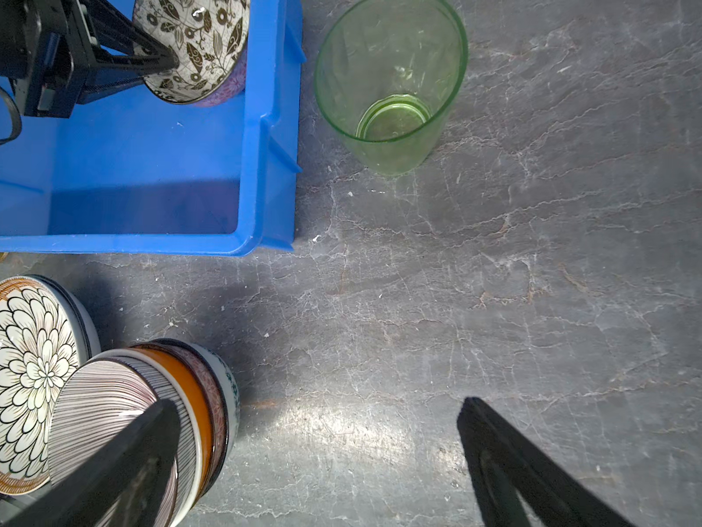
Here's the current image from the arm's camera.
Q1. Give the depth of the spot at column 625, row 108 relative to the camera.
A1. 221 millimeters

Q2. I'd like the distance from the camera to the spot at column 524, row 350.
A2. 227 millimeters

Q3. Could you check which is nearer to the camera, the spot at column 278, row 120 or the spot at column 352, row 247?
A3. The spot at column 278, row 120

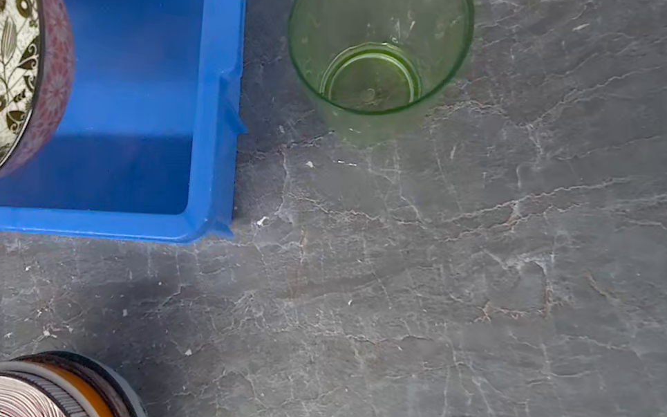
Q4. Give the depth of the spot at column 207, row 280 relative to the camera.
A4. 304 millimeters

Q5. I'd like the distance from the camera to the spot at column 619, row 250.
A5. 299 millimeters

